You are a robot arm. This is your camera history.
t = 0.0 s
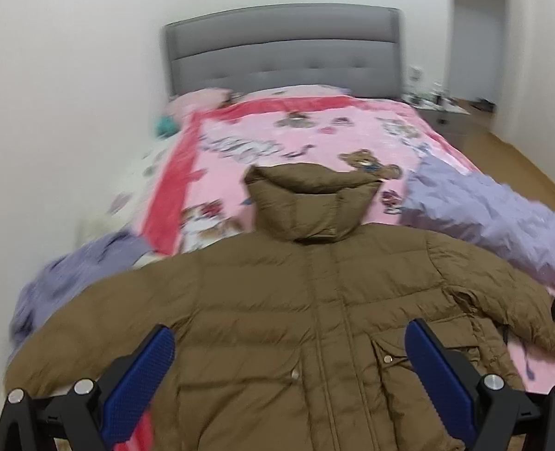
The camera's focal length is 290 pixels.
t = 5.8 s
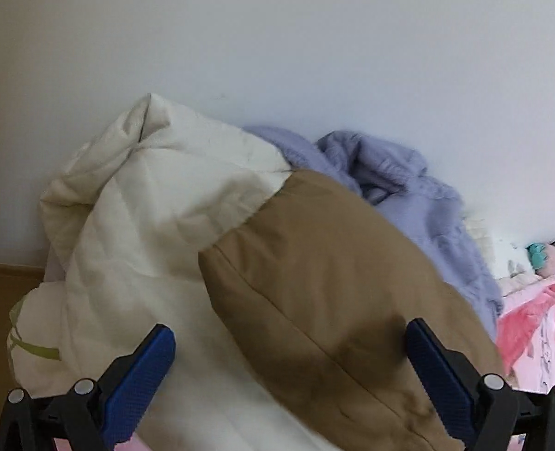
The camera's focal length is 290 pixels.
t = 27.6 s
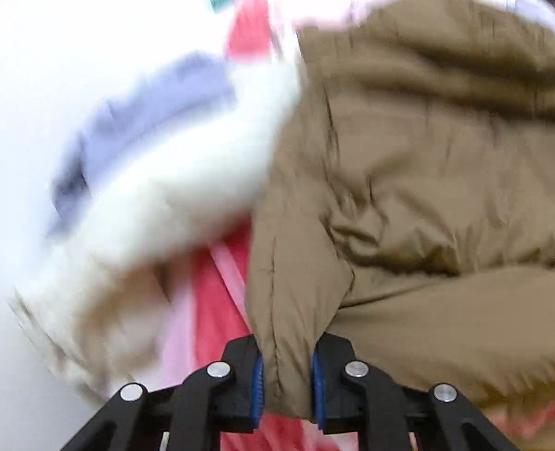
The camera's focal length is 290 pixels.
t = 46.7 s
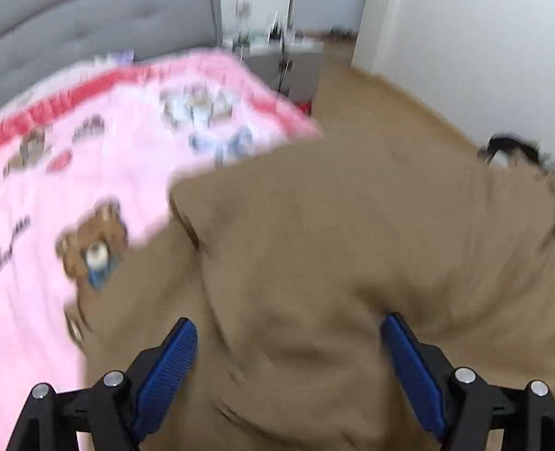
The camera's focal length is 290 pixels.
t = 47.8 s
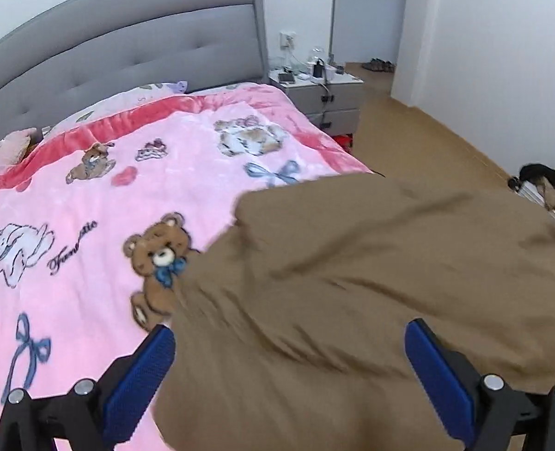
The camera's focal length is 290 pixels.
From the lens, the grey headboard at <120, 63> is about 1.0m away.
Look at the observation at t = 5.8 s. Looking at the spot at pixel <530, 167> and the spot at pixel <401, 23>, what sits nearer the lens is the spot at pixel <401, 23>.
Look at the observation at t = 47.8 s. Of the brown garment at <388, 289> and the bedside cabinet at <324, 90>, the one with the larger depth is the bedside cabinet.
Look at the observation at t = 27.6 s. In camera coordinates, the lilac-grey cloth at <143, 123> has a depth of 0.4m.
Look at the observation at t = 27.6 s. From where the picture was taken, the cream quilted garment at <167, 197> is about 0.2m away.
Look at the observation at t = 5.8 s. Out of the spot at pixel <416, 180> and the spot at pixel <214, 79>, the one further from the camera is the spot at pixel <416, 180>.
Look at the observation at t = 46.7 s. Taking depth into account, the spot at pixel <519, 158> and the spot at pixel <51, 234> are 1.6m apart.
